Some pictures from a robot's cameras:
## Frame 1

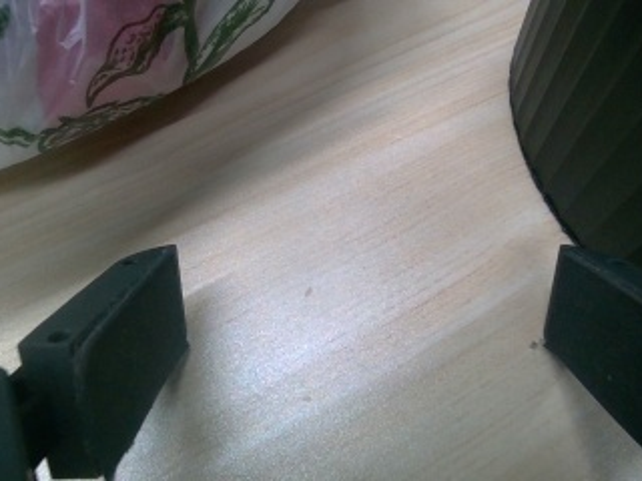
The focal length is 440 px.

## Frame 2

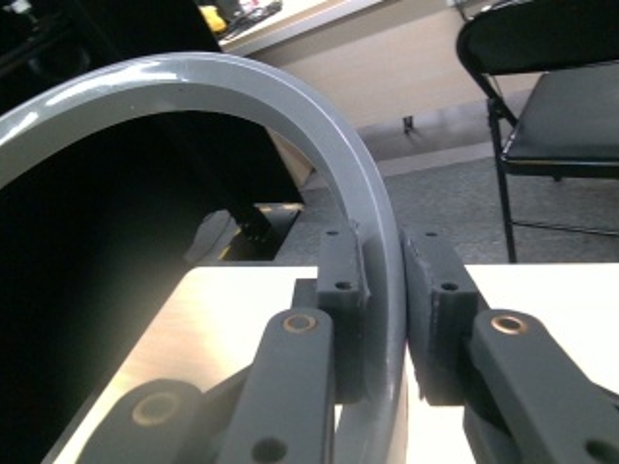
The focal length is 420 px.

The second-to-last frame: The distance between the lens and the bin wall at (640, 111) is 8.2 centimeters.
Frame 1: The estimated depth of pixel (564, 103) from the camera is 10.3 centimeters.
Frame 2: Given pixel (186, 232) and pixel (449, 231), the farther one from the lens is pixel (186, 232).
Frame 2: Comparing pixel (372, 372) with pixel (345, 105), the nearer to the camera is pixel (372, 372).
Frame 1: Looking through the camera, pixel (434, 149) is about 12.8 centimeters away.
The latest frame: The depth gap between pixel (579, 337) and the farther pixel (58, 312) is 103.6 centimeters.
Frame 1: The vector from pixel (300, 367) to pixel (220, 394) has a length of 1.9 centimeters.
